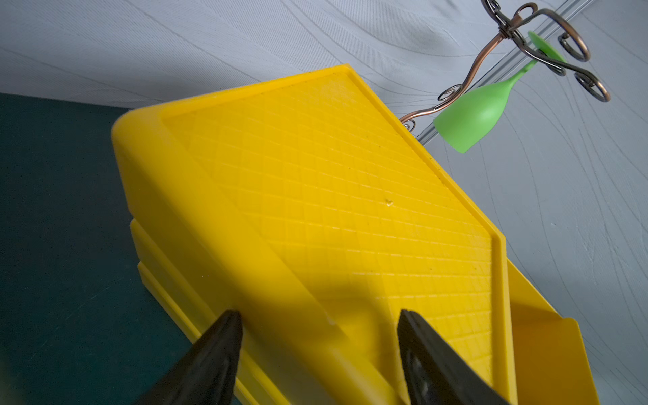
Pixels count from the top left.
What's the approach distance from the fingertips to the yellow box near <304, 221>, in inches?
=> 0.8 in
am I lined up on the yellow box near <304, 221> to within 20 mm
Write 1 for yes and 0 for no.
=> 0
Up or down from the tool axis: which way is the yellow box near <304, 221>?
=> up
